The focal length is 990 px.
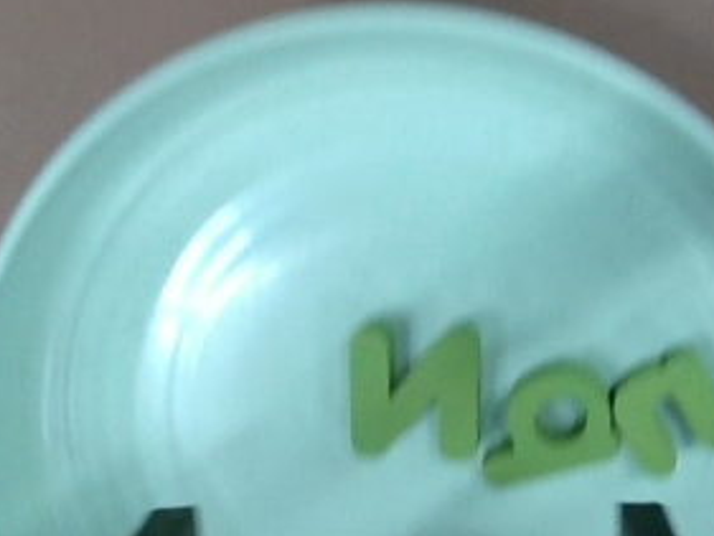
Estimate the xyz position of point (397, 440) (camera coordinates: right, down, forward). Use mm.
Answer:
(11, 44, 258)

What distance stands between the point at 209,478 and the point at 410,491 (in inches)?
2.08

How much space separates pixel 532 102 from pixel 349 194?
0.051m

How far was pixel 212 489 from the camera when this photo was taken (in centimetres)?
27.0

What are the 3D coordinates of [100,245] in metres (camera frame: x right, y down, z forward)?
(-0.061, -0.006, 0.246)

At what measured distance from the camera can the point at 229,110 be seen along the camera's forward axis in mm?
232

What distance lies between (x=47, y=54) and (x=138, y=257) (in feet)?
0.197

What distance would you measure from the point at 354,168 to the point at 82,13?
8.2 centimetres

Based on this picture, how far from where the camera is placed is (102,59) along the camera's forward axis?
25.8 centimetres

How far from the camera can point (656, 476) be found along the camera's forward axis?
24.2 centimetres

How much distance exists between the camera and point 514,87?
221 mm

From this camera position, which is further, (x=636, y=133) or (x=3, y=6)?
(x=3, y=6)

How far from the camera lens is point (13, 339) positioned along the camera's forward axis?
246 millimetres

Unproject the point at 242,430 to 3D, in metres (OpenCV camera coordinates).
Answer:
(-0.029, 0.042, 0.265)

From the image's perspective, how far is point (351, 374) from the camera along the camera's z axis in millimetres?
249

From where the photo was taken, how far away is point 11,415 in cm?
25.1

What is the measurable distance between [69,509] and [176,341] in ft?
0.162

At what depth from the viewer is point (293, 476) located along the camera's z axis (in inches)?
10.47

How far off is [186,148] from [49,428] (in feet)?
0.258
